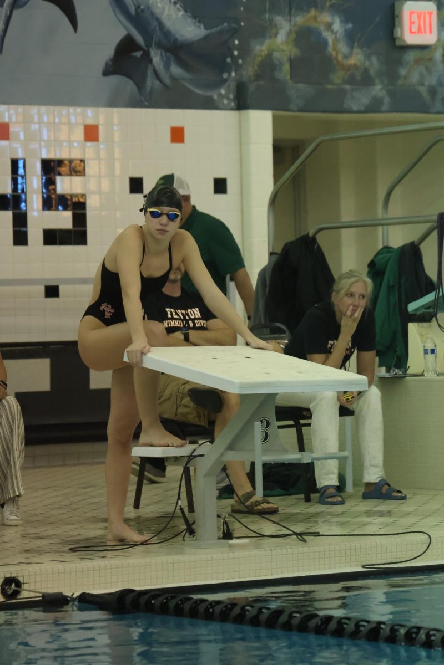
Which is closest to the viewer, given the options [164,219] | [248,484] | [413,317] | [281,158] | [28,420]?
[164,219]

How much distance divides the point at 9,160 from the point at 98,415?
2011 millimetres

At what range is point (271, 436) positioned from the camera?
9.37 m

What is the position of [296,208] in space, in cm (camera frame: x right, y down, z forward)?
(74, -125, 2292)

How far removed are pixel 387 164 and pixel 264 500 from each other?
1098 cm

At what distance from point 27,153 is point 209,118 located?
1.70 metres

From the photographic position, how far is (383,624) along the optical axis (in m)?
7.41

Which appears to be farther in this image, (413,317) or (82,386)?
(82,386)

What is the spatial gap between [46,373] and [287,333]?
3.74 m

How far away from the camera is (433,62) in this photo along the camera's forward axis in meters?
19.1

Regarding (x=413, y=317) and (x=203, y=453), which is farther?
(x=413, y=317)

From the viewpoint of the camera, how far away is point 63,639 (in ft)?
24.7

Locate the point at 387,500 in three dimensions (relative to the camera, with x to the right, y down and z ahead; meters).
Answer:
(0.87, 0.88, 12.00)

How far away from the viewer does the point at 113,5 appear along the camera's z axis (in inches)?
683

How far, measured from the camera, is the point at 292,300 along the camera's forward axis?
14.9 meters

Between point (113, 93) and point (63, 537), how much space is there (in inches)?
302

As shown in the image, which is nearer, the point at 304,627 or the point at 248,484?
the point at 304,627

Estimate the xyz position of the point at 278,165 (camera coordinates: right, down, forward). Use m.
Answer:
(0.57, -1.70, 23.20)

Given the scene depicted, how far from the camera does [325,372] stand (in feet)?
29.7

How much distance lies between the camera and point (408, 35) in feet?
61.6

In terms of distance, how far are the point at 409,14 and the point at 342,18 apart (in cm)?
60

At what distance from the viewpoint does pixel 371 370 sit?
1252 cm

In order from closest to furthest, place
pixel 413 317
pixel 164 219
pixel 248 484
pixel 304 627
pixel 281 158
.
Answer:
pixel 304 627 → pixel 164 219 → pixel 248 484 → pixel 413 317 → pixel 281 158
